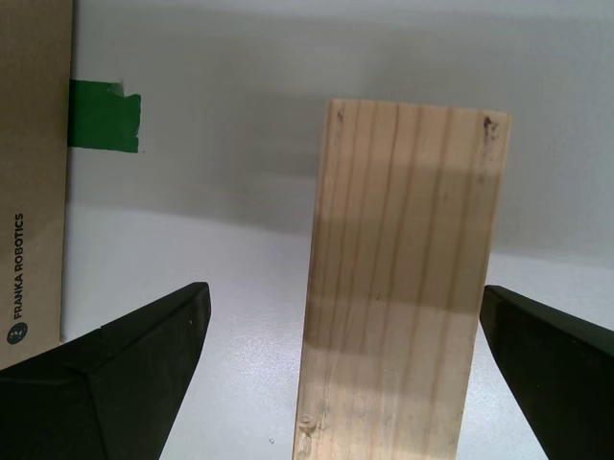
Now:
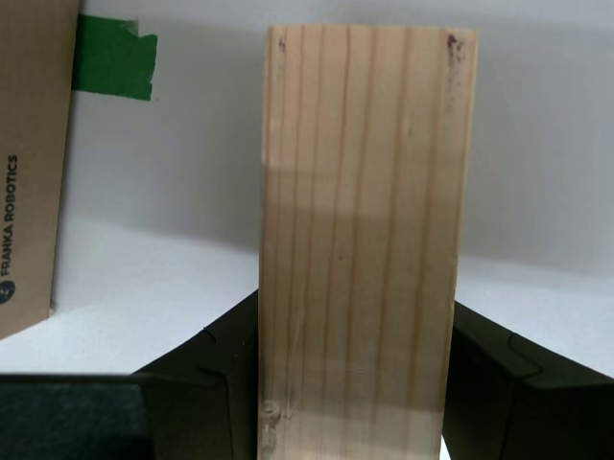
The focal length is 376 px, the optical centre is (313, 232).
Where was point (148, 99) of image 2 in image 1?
[135, 151]
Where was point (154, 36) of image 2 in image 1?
[138, 95]
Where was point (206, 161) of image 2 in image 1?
[191, 204]
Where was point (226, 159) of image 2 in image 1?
[209, 201]
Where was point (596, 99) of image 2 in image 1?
[538, 130]
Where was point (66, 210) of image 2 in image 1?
[69, 253]
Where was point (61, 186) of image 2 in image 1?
[64, 232]
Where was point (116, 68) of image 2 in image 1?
[106, 125]
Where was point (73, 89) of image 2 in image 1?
[69, 146]
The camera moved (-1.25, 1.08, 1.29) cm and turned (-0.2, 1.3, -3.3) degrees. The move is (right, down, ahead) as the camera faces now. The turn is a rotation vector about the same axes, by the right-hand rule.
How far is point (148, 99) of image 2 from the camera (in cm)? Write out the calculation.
In image 1: (135, 151)
Lens distortion: small
Corrected for the turn = (135, 151) rotated by (0.2, -1.3, 3.3) degrees = (129, 138)
Shift in y = 138 − 99 = 39 px
Pixels from centre = 138 − 232 = -94 px
Depth = (focal length × move down − pixels from centre × move ahead) / shift = (376 × 1.08 − (-94) × 1.29) / 39 = (406.08 − (-121.26)) / 39 = 527.34 / 39 = 13.5 cm
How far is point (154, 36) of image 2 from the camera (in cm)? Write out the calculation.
In image 1: (138, 95)
Lens distortion: small
Corrected for the turn = (138, 95) rotated by (0.2, -1.3, 3.3) degrees = (136, 82)
Shift in y = 82 − 36 = 46 px
Pixels from centre = 82 − 232 = -150 px
Depth = (focal length × move down − pixels from centre × move ahead) / shift = (376 × 1.08 − (-150) × 1.29) / 46 = (406.08 − (-193.5)) / 46 = 599.58 / 46 = 13.0 cm
